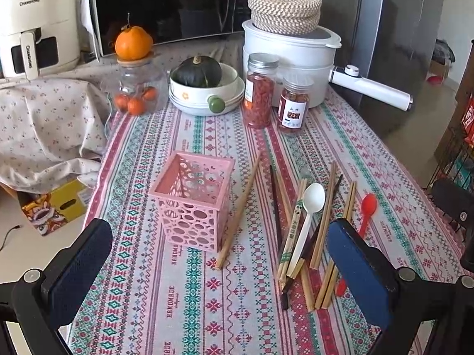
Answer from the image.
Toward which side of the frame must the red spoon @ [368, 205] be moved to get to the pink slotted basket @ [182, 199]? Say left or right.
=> left
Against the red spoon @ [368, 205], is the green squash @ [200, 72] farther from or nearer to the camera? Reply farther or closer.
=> farther
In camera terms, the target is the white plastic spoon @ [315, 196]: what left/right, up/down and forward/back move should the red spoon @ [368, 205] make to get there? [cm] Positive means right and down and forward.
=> [-9, -2, +2]
